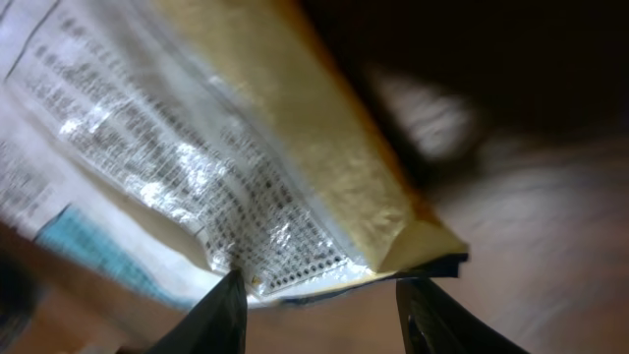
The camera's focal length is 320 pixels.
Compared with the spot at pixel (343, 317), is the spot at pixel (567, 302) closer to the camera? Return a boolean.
True
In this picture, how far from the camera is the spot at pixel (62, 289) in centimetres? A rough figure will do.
Somewhere near 45 cm.
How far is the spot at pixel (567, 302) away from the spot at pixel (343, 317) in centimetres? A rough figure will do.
Roughly 10 cm.
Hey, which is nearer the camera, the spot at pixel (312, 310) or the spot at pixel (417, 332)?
The spot at pixel (417, 332) is nearer.
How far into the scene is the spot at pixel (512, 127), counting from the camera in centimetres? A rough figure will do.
Somewhere near 8 cm.
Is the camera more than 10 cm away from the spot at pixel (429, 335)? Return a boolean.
False
